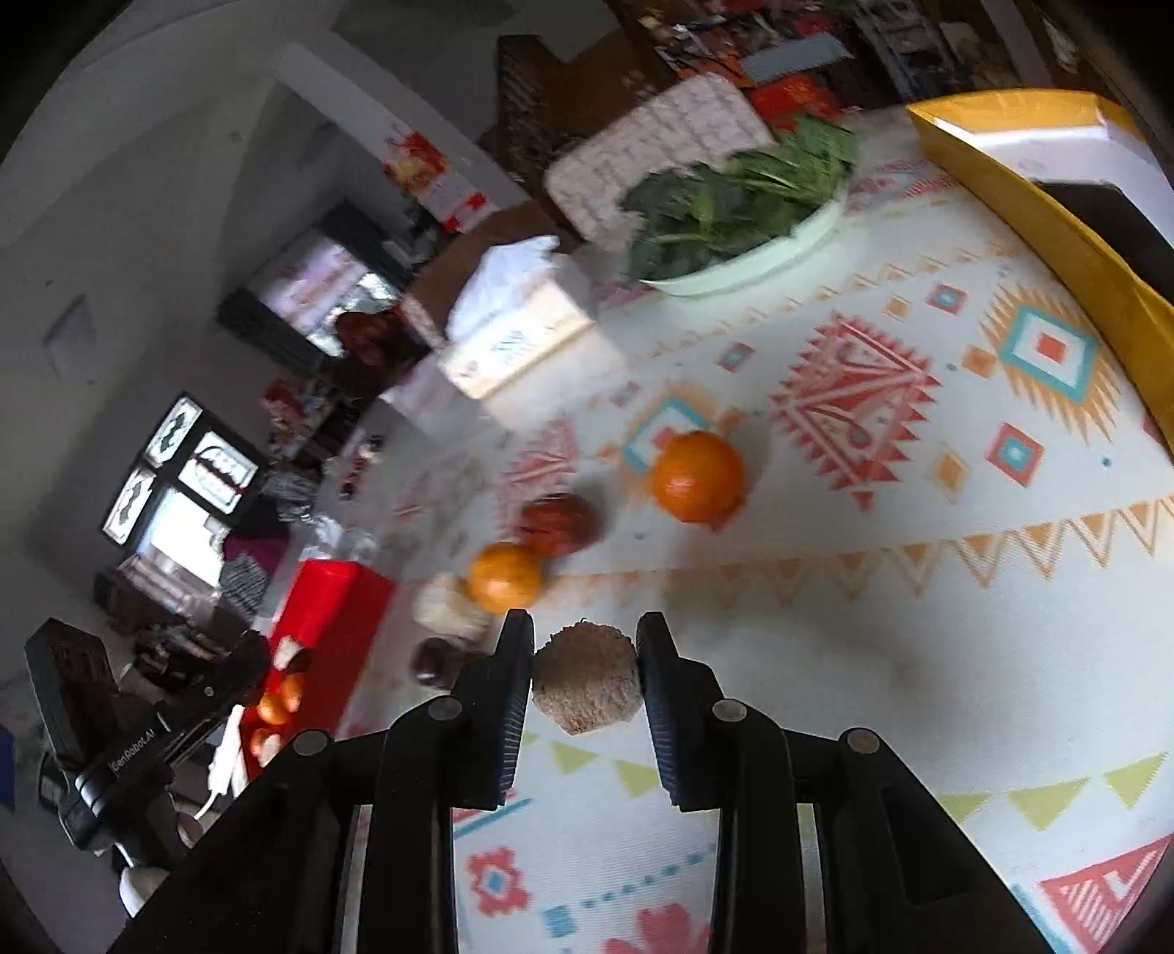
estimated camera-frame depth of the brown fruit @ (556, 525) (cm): 18.5
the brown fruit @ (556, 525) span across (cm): 3.5
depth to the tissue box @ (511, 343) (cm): 36.5
